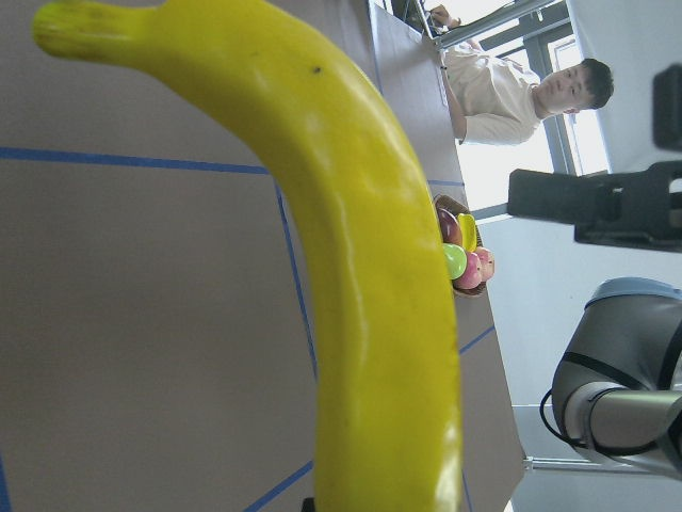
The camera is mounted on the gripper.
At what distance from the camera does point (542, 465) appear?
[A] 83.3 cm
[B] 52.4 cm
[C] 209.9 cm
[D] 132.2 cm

D

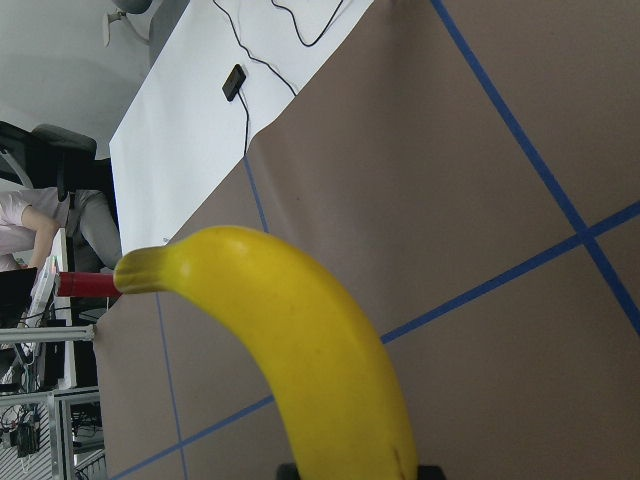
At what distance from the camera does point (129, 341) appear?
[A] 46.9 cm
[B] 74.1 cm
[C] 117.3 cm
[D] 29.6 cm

C

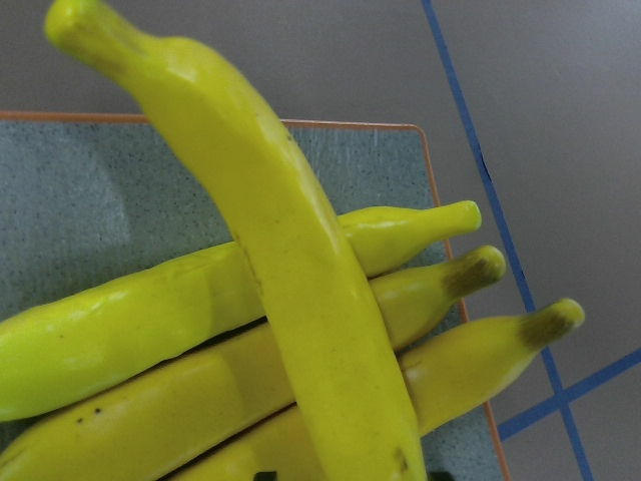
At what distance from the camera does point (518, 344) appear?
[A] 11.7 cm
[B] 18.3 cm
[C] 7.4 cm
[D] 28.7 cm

B

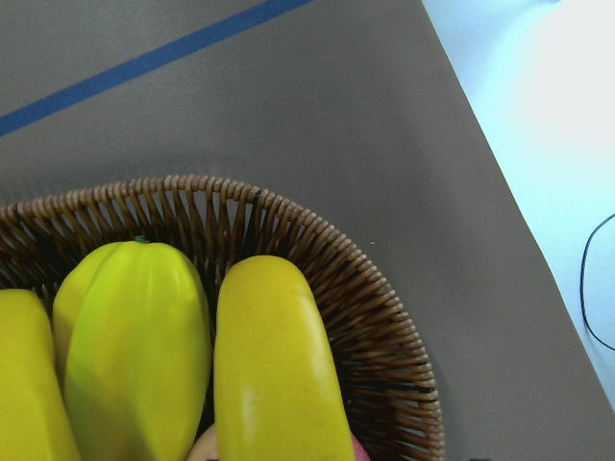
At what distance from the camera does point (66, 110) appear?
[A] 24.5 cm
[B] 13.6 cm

A

